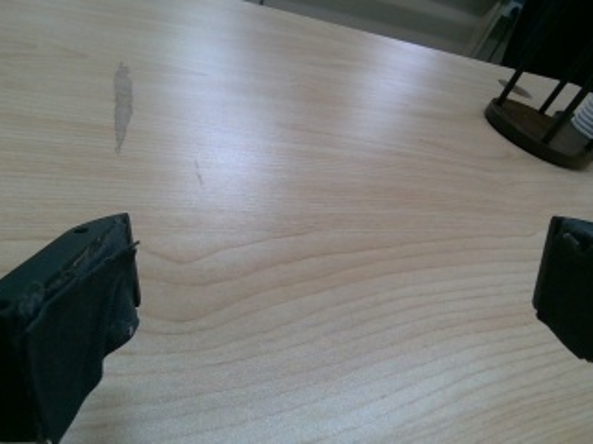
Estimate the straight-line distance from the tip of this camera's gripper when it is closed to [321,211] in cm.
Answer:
8.7

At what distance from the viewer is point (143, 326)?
0.416ft

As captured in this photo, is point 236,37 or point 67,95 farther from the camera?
point 236,37

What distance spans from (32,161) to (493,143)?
1.104 feet

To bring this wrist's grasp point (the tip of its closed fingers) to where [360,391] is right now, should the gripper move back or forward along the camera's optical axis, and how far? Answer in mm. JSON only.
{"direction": "forward", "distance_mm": 22}

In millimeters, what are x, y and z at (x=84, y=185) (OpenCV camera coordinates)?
(-87, -15, 163)

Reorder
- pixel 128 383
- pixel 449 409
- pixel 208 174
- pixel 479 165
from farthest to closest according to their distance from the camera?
pixel 479 165, pixel 208 174, pixel 449 409, pixel 128 383

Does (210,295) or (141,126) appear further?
(141,126)

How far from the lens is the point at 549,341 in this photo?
0.594ft

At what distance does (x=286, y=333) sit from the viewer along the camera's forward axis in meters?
0.14

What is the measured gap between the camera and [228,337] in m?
0.13

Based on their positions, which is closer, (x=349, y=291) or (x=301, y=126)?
(x=349, y=291)

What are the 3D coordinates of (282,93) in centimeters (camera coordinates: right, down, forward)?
(-1.0, -9.1, 28.5)

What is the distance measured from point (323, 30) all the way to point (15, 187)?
14.58 inches

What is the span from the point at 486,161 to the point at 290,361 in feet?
0.82

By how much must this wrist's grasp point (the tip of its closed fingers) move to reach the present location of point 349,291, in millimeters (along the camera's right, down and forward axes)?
(12, 27, 54)

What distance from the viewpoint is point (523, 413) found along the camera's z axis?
14.8 centimetres

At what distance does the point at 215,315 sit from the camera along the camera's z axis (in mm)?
138

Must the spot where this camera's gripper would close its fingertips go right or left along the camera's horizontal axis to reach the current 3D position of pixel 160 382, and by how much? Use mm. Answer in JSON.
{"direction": "left", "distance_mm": 49}

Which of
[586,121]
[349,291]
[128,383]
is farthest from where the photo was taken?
[586,121]

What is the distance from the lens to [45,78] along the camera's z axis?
209mm

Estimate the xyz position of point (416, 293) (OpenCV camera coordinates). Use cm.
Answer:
(5.3, 3.1, 17.7)

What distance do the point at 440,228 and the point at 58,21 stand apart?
0.893 feet

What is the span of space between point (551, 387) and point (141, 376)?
0.510ft

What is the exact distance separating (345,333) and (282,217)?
63 millimetres

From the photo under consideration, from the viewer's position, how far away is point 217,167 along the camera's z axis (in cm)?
19.9

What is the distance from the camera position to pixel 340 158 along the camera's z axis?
24.3 cm
